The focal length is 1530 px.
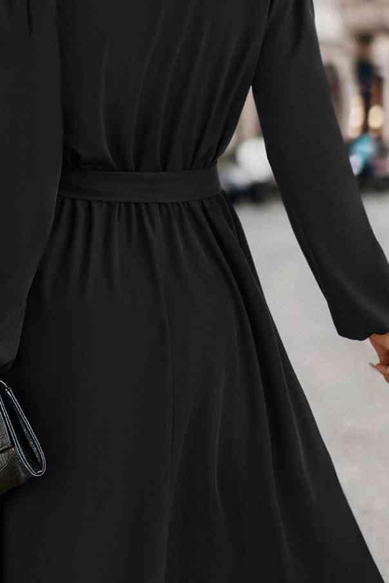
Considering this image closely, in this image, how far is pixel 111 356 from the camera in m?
2.44

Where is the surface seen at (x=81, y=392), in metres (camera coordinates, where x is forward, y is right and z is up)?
(2.44, -0.18, -0.16)

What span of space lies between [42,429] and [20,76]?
56cm

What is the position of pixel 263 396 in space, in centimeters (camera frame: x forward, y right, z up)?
(257, 12, -18)

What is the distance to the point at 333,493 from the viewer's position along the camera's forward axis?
8.63 ft

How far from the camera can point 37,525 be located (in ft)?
7.98

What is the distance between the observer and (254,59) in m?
2.53

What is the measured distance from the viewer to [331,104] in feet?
8.48

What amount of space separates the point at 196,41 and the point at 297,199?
32 centimetres

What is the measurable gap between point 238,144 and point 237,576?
42.4 meters

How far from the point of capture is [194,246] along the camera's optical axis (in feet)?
8.27

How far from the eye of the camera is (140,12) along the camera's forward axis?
242cm

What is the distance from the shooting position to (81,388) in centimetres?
244

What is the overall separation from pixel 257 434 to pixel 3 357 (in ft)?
1.49

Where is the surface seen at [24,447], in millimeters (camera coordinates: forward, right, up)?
(2412, -268, -247)

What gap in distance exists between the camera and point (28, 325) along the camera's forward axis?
2.46 metres

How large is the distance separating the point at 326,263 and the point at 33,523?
657mm

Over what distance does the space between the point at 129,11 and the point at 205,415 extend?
0.66m
